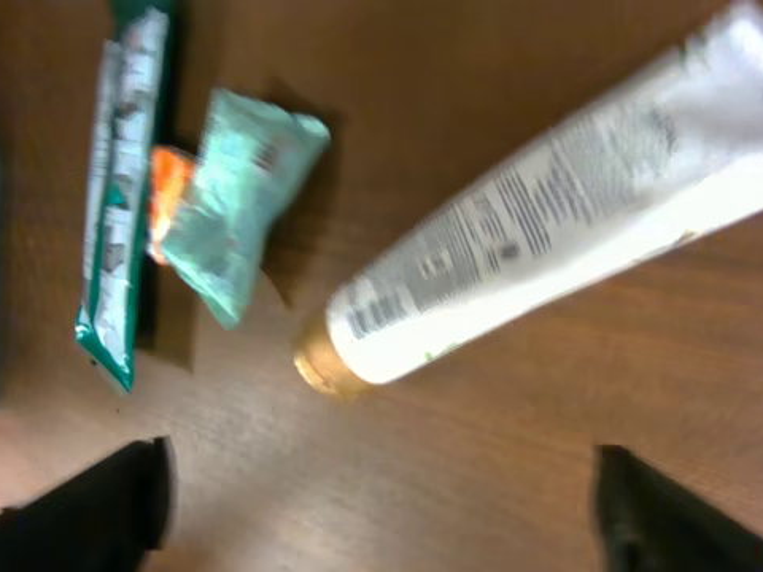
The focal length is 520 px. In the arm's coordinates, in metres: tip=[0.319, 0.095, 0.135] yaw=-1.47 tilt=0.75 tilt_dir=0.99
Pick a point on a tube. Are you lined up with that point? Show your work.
Tube: pixel (739, 126)
Where the gripper would land if lowered straight down: (578, 375)
Offset right in the picture ≈ 0.056 m
Offset up in the picture ≈ 0.084 m
Picture right, in the arm's axes = (cos(yaw), sin(yaw)) = (cos(-1.47), sin(-1.47)) = (0.101, -0.995)
Picture up, in the arm's axes = (-sin(yaw), cos(yaw)) = (0.995, 0.101)
Move = offset right × picture right + offset up × picture up = 0.056 × (0.101, -0.995) + 0.084 × (0.995, 0.101) = (0.089, -0.047) m
Goal = tip + move = (0.319, 0.095) + (0.089, -0.047) = (0.408, 0.048) m
Length of the move = √(0.089² + (-0.047)²) = 0.101 m
Lined up (within 0.02 m)? 0.101 ≥ 0.02, so no
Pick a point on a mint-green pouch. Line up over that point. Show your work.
Mint-green pouch: pixel (266, 142)
Where the gripper would land if lowered straight down: (578, 375)
Offset right in the picture ≈ -0.162 m
Offset up in the picture ≈ 0.118 m
Picture right, in the arm's axes = (cos(yaw), sin(yaw)) = (cos(-1.47), sin(-1.47)) = (0.101, -0.995)
Picture up, in the arm's axes = (-sin(yaw), cos(yaw)) = (0.995, 0.101)
Move = offset right × picture right + offset up × picture up = -0.162 × (0.101, -0.995) + 0.118 × (0.995, 0.101) = (0.101, 0.173) m
Goal = tip + move = (0.319, 0.095) + (0.101, 0.173) = (0.420, 0.268) m
Length of the move = √(0.101² + 0.173²) = 0.200 m
Lined up before the move (within 0.02 m)? 0.200 ≥ 0.02, so no
